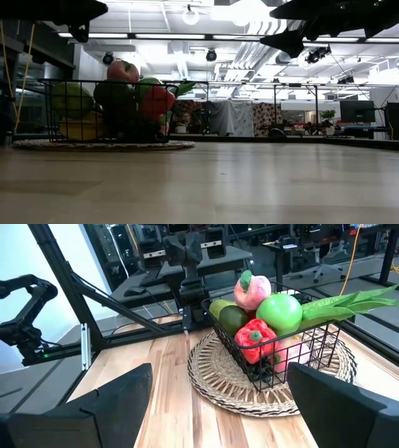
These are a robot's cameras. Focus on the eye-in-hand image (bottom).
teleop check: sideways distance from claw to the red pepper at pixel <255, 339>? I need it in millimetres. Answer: 75 to the right
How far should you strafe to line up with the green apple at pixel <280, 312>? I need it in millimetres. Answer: 123 to the right
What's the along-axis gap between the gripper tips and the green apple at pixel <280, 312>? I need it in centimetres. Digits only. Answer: 24.6
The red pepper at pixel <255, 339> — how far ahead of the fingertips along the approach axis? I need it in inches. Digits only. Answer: 8.5
